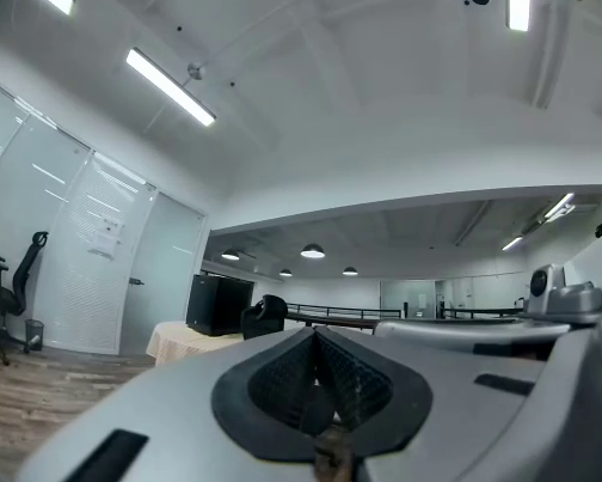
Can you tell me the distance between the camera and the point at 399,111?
1916 mm

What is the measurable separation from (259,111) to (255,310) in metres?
2.740

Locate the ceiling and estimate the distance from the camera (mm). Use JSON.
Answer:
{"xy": [343, 69], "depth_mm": 1693}

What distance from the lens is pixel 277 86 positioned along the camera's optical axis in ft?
6.542

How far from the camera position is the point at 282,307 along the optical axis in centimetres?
128.7

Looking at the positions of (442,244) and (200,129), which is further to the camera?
(442,244)

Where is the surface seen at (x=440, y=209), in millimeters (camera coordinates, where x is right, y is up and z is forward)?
(3226, 708, 3501)

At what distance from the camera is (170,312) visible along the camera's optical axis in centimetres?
227.1

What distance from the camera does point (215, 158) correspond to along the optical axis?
10.007 feet

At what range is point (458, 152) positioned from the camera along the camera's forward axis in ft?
4.574

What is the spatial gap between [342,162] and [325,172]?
0.252m

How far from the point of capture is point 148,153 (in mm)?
2030

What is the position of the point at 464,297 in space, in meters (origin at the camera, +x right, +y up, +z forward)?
(5.055, -1.809, 4.306)

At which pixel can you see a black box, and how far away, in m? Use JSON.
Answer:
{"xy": [215, 303], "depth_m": 1.257}

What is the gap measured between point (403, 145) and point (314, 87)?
4.633 ft

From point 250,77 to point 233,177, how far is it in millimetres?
1846

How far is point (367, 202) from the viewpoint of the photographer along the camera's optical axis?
69.04 inches

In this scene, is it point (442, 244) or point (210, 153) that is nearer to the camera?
point (210, 153)

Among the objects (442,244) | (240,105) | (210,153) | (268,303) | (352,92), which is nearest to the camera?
(268,303)
